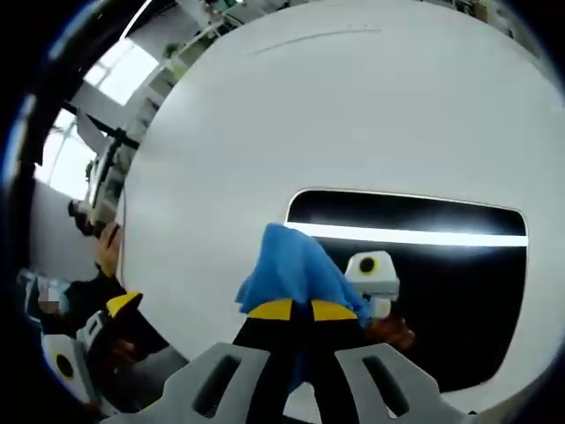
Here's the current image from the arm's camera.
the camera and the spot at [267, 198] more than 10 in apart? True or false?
false
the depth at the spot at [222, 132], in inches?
9.4 in
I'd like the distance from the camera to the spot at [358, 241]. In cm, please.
12.9 cm
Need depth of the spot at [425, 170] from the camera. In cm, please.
12.4 cm
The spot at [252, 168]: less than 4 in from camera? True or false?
false
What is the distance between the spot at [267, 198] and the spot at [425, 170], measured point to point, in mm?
145 mm
